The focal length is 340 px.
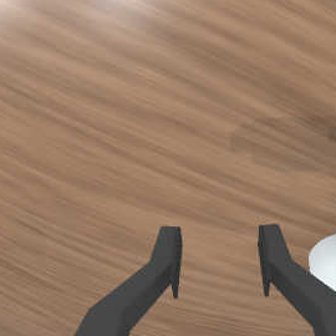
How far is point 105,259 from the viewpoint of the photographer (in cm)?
32.5

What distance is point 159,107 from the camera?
23.0 cm

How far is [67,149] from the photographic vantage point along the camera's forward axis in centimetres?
25.9

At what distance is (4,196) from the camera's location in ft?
0.98

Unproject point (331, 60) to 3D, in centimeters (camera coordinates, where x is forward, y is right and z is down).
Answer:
(19.4, 10.7, -6.9)

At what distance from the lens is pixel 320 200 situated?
0.26 meters

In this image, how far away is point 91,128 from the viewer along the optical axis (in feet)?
0.81

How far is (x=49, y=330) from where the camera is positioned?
440 millimetres

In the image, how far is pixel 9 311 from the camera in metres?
0.43

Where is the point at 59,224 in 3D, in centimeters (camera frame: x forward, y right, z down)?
(30.7, -10.3, 5.5)

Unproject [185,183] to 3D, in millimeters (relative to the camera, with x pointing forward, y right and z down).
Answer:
(262, 13, 12)

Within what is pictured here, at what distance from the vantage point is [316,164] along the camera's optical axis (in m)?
0.24
